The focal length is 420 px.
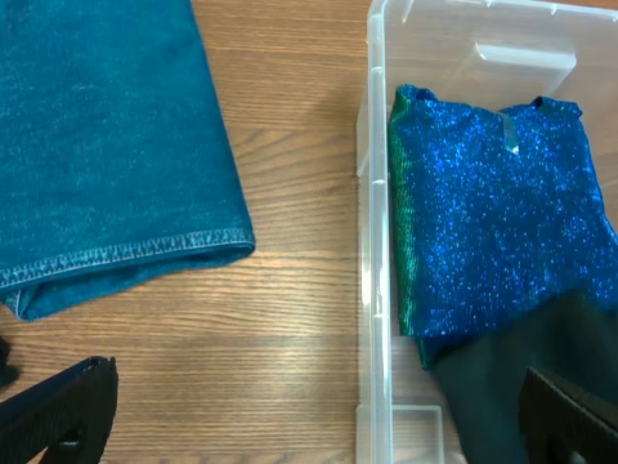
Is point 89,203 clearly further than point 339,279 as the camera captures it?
No

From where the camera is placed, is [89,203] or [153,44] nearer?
[89,203]

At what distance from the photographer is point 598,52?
1.113ft

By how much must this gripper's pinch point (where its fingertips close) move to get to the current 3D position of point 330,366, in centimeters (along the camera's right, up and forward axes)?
(1.7, -7.9, 25.7)

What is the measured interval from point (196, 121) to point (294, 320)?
187mm

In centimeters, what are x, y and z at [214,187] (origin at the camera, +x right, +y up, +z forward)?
(-7.5, 3.5, 33.5)

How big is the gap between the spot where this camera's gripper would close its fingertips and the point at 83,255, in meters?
0.265

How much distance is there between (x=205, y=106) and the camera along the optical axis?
363 mm

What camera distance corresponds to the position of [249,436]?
331 millimetres

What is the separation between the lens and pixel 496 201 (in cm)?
35.1

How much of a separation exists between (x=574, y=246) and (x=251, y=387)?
29.5 cm

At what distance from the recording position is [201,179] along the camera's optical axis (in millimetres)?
333

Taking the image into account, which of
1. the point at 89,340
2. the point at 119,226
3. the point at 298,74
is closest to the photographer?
the point at 119,226

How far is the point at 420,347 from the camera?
1.116 ft

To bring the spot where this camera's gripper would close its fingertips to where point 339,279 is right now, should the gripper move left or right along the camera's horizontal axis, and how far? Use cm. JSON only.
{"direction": "right", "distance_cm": 2.6}

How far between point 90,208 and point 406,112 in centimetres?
26.8

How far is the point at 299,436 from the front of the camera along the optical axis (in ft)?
1.098

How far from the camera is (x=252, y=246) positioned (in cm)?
33.7

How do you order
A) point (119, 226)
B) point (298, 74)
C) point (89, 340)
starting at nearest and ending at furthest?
point (119, 226) → point (89, 340) → point (298, 74)

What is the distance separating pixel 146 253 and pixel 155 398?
0.119m

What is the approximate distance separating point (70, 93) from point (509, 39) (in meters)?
0.351

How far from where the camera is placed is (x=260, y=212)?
38.3cm

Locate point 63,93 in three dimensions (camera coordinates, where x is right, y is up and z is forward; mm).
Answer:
(-194, 109, 332)

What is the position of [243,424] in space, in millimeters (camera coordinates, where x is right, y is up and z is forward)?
(-52, -154, 333)

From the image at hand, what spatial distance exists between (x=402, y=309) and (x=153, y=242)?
0.650 ft

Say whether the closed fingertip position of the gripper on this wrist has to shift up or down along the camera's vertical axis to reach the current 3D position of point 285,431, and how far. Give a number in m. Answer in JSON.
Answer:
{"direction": "down", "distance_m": 0.126}
